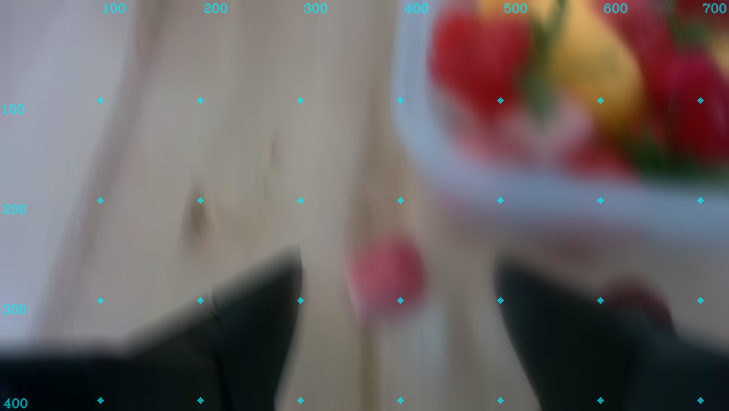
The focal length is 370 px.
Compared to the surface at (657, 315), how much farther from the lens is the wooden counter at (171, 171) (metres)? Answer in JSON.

{"estimate_m": 0.036}

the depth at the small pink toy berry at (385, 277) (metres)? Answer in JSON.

{"estimate_m": 0.117}

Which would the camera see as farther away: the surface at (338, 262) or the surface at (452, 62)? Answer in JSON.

{"estimate": "surface at (338, 262)"}

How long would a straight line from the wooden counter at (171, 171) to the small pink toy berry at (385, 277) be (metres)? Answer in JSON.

{"estimate_m": 0.102}

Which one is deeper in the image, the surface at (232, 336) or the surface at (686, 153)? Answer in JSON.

{"estimate": "surface at (686, 153)"}

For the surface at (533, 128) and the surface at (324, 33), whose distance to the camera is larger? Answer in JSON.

{"estimate": "surface at (324, 33)"}

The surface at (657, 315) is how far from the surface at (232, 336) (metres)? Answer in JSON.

{"estimate_m": 0.129}

